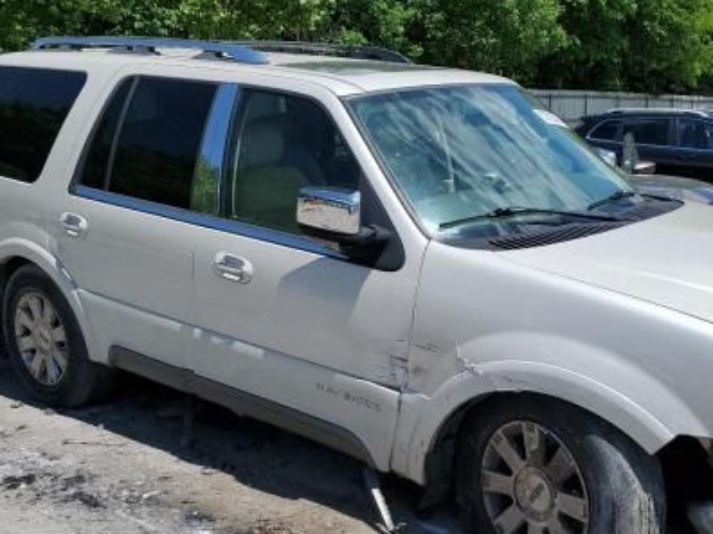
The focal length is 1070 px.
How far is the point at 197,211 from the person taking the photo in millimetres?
4822

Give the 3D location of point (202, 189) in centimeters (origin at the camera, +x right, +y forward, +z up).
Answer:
(-68, 481, 34)

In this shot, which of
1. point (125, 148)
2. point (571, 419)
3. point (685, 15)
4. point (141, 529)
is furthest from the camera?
point (685, 15)

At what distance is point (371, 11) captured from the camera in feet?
79.9

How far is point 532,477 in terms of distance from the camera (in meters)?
3.77

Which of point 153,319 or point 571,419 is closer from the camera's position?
point 571,419

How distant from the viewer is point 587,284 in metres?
3.62

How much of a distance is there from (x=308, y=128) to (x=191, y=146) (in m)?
0.68

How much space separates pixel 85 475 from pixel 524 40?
22.3 m

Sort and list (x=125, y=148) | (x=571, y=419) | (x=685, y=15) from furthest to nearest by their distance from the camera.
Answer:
(x=685, y=15), (x=125, y=148), (x=571, y=419)

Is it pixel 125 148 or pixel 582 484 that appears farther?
pixel 125 148

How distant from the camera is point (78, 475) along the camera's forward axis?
16.5 ft

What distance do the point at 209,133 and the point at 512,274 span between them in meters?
1.73

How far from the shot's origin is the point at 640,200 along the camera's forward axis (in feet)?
15.8

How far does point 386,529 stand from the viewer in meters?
4.31

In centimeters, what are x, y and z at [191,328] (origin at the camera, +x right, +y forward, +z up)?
(-74, 485, -28)

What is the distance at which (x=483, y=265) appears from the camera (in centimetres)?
384

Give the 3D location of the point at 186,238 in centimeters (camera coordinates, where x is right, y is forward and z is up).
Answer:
(-75, 481, 13)

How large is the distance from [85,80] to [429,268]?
8.18 feet

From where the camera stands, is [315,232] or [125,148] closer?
[315,232]

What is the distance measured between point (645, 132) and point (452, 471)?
1247 cm

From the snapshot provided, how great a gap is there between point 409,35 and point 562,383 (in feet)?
75.8

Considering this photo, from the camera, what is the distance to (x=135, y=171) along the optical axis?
515 centimetres
